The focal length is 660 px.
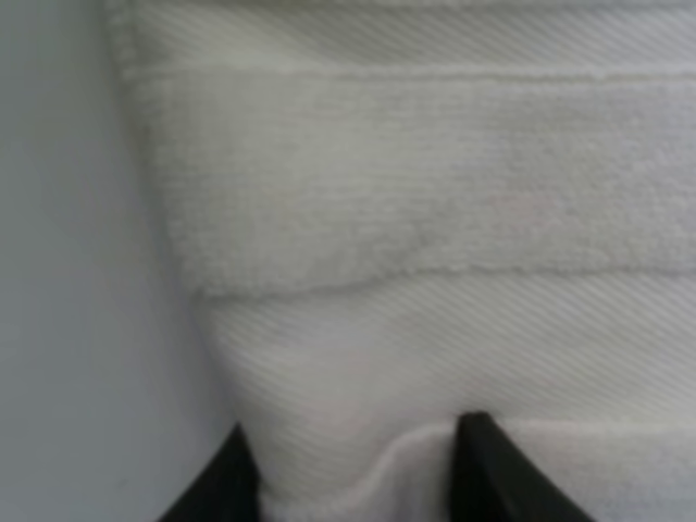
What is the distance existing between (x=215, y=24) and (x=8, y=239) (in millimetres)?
45

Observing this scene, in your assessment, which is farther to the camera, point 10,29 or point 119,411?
point 119,411

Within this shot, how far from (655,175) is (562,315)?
0.94 inches

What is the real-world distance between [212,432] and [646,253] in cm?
7.5

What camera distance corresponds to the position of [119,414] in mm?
112

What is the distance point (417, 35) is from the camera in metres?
0.088

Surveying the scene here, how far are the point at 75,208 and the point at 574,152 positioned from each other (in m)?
0.072

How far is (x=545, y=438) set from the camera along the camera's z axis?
105 mm

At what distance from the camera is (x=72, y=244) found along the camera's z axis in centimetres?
10.0

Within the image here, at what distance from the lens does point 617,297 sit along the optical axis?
100 millimetres

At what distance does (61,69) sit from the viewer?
9.1 cm

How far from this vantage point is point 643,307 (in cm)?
10.1

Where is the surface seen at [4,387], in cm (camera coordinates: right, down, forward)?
(-5.7, 2.0, 11.0)

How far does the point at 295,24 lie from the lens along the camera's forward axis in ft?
0.289

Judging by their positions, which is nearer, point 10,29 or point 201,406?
point 10,29

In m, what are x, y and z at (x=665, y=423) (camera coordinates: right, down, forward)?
(0.050, 0.025, 0.106)

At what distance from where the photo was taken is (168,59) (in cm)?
8.8

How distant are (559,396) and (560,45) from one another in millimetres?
52

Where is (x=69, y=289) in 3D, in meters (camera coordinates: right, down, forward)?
(-0.043, 0.004, 0.103)

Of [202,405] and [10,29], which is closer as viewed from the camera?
[10,29]
